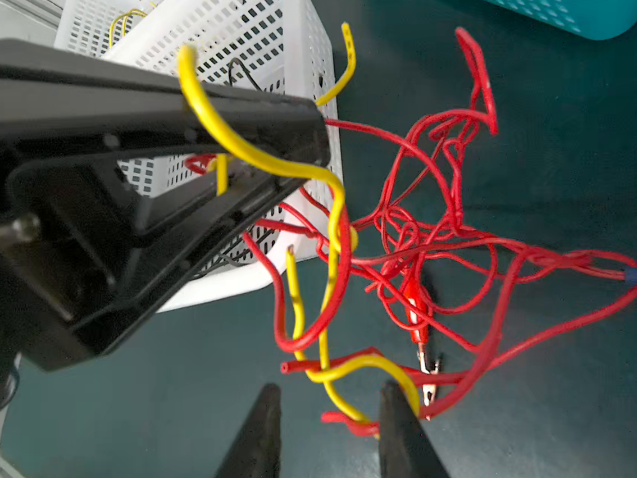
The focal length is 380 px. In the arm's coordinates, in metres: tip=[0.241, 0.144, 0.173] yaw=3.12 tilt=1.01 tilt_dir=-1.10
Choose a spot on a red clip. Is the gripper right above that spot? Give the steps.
Red clip: at (413, 311)
Spot straight below the gripper: (498, 376)
Offset right in the picture ≈ -0.044 m
Offset up in the picture ≈ 0.036 m
Picture right, in the arm's axes = (cos(yaw), sin(yaw)) = (cos(3.12), sin(3.12)) = (-1.000, 0.022)
Picture up, in the arm's axes = (-sin(yaw), cos(yaw)) = (-0.022, -1.000)
Move = offset right × picture right + offset up × picture up = -0.044 × (-1.000, 0.022) + 0.036 × (-0.022, -1.000) = (0.043, -0.037) m
Target = tip + move = (0.241, 0.144) + (0.043, -0.037) = (0.284, 0.107) m
Distance to move = √(0.043² + (-0.037)²) = 0.057 m
Lined up (within 0.02 m)? 0.057 ≥ 0.02, so no
